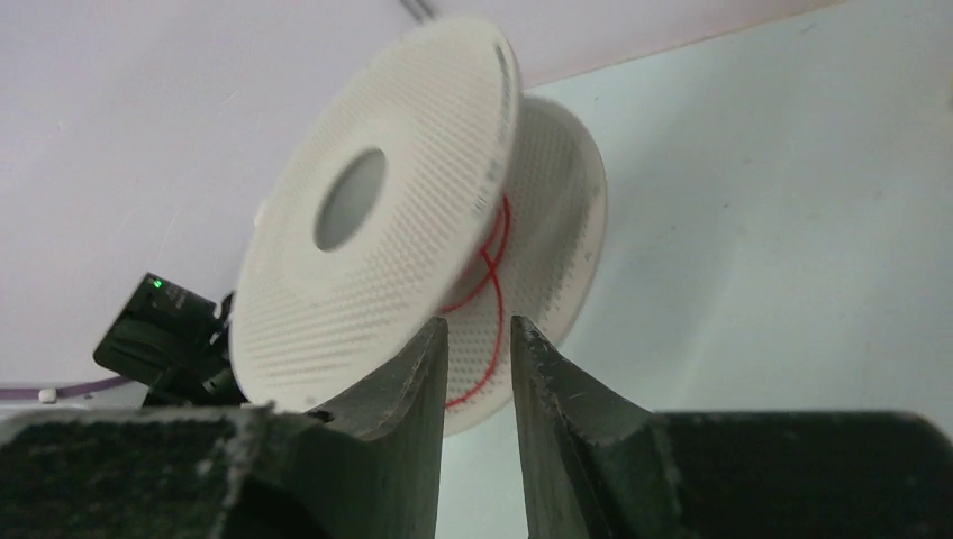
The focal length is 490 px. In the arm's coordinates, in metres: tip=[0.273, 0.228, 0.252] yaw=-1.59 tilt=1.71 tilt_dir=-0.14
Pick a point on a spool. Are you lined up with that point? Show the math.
Spool: at (369, 240)
Going straight down, the gripper lands: below the image
Offset right in the image ≈ -0.041 m
Offset up in the image ≈ 0.058 m
Image right, in the arm's axes = (cos(yaw), sin(yaw)) = (cos(-1.59), sin(-1.59)) = (-0.019, -1.000)
Image up, in the arm's axes = (-sin(yaw), cos(yaw)) = (1.000, -0.019)
Move = offset right · image right + offset up · image up = -0.041 · (-0.019, -1.000) + 0.058 · (1.000, -0.019) = (0.059, 0.040) m
Goal = tip + move = (0.273, 0.228) + (0.059, 0.040) = (0.332, 0.268) m
Length of the move = √(0.059² + 0.040²) = 0.071 m
Lined up (within 0.02 m)? 0.071 ≥ 0.02, so no
